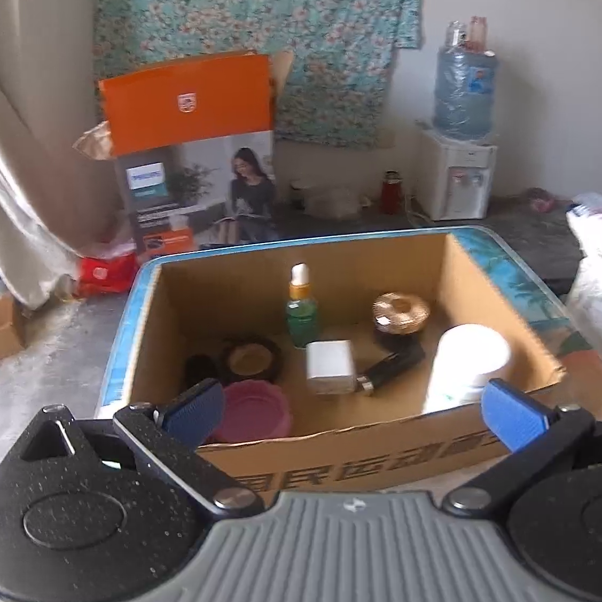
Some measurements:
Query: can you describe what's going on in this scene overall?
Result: an open gripper faces a shallow cardboard box with assorted small items in it, sitting on a table with a colourful patterned top. behind it there's an orange philips box, a water dispenser with a big blue bottle and a floral cloth hanging on the wall.
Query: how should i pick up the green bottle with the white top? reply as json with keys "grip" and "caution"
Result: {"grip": "close gently around the body and lift straight up", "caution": "keep it upright and don't squeeze hard or pull on the white top"}
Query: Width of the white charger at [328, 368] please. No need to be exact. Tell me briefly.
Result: Just about 5 cm.
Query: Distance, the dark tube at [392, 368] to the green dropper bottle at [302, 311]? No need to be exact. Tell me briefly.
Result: My estimate is 11 cm.
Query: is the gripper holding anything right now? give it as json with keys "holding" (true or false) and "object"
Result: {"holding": false, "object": null}
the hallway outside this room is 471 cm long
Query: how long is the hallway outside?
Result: the hallway outside is 471 cm long.
